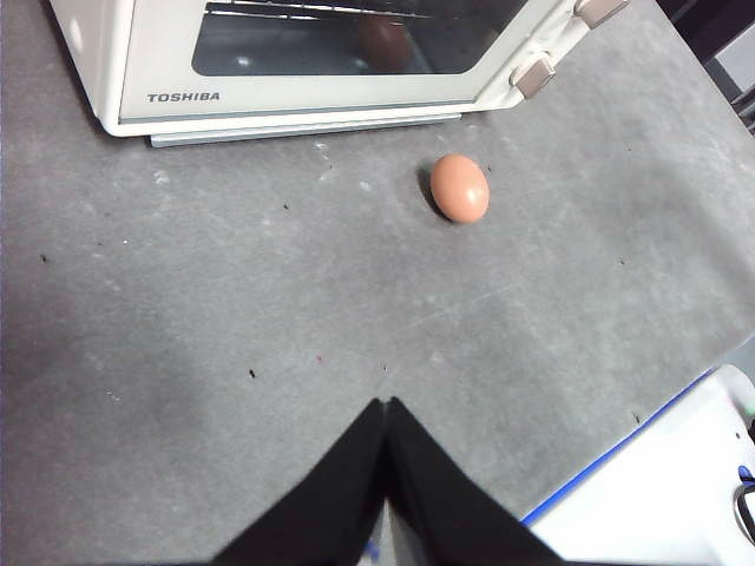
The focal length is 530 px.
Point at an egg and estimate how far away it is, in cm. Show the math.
Position in the image: (460, 189)
Edge pixels: (460, 155), (460, 222)
Apparent span = 222 - 155 = 67 px
Physical span ≈ 5.4 cm
Depth = focal length * physical span / apparent span = 530 * 5.4 / 67 = 42.7 cm
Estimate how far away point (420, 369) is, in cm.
36.7
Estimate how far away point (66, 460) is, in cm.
25.1
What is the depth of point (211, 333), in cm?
30.9
